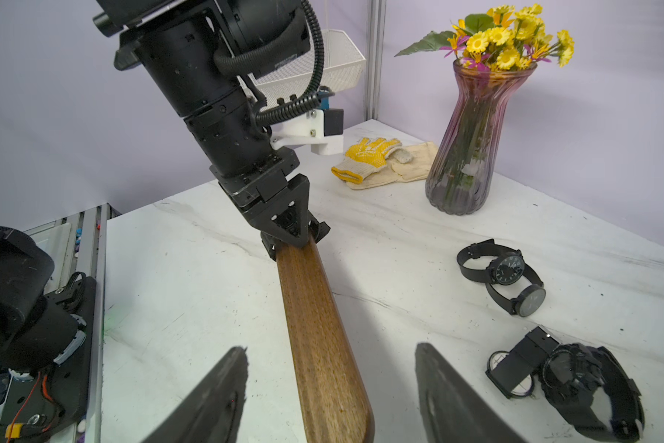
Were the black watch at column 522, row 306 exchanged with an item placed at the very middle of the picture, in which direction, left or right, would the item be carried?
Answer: right
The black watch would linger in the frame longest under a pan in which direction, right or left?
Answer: right
